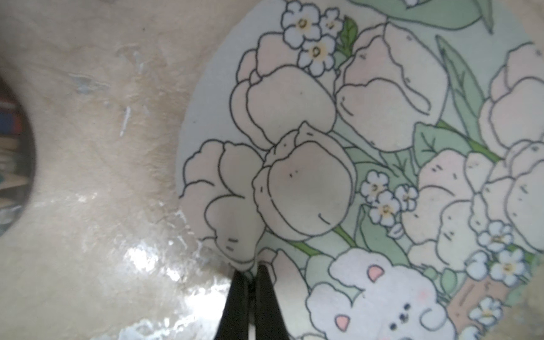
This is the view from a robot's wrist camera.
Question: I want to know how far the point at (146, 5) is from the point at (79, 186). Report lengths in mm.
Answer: 66 mm.

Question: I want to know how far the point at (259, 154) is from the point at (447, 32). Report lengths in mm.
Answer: 82 mm.

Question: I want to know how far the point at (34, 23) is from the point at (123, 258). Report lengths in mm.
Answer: 85 mm.

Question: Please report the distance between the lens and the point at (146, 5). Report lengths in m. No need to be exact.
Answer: 0.07 m.

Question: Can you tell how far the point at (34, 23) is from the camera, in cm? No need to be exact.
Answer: 6 cm.

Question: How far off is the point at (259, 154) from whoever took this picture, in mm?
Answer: 84 mm.

